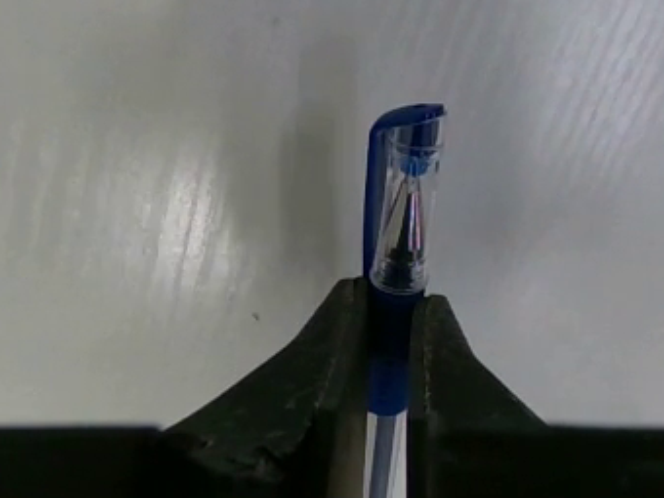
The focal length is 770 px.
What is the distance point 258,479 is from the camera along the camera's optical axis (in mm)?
45

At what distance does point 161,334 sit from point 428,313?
2.85 inches

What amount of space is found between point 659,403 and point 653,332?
22mm

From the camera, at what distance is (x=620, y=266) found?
6.77 inches

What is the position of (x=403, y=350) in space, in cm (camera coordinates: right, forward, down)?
(1.2, 13.2, 1.7)

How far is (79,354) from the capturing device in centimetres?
17.6

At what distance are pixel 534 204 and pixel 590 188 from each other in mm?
13

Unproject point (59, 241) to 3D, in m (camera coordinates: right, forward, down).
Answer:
(-0.055, 0.164, -0.002)

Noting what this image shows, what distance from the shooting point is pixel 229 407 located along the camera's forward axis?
3.52 inches

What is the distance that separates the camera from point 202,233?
16.5 centimetres

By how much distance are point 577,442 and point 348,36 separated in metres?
0.125

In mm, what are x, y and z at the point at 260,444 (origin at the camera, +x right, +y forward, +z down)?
(-7, 77, 19)

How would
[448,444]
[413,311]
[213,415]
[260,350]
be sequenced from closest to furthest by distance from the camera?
[448,444]
[213,415]
[413,311]
[260,350]

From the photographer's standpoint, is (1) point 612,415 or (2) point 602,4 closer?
(2) point 602,4

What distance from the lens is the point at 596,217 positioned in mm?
167

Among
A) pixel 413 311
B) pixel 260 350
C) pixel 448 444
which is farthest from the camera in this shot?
pixel 260 350

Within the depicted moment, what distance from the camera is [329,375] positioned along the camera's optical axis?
98 mm

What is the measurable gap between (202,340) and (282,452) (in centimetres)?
10.6

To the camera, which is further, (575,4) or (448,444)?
(575,4)

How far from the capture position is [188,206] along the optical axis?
162mm

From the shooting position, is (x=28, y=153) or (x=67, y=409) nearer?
(x=28, y=153)

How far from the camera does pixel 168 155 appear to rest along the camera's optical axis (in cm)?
15.7
